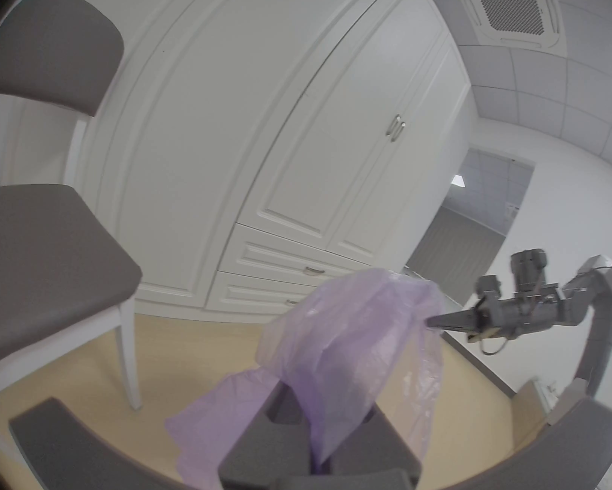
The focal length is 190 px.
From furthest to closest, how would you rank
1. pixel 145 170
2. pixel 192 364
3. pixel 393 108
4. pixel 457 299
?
1. pixel 457 299
2. pixel 393 108
3. pixel 192 364
4. pixel 145 170

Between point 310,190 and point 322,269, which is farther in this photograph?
point 322,269

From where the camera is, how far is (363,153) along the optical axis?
2.238 ft

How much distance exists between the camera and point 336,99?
530 millimetres

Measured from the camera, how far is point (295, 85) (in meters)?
0.461

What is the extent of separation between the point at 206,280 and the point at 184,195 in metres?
0.298

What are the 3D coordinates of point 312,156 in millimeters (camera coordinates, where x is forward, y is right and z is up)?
(599, 18, 287)

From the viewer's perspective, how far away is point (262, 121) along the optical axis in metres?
0.479

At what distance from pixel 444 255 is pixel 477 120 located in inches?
179.88

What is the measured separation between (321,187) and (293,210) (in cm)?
13.2

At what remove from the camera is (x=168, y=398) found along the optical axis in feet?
1.257

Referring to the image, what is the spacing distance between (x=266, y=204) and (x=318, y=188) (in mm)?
191

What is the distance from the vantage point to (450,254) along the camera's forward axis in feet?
17.137

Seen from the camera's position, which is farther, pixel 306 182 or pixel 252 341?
pixel 252 341

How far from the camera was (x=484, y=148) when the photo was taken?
68.55 inches

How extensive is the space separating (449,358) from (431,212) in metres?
1.744

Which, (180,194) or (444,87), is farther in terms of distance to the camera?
(444,87)

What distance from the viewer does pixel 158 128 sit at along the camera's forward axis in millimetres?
365

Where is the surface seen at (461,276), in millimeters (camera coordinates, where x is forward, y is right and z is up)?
(4892, 4773, -960)

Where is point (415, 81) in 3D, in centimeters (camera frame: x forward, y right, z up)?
(60.0, 45.0, 70.1)

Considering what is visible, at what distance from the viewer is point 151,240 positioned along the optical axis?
48.2cm

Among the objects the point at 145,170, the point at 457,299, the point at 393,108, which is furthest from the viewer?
the point at 457,299

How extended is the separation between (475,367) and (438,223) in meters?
5.361
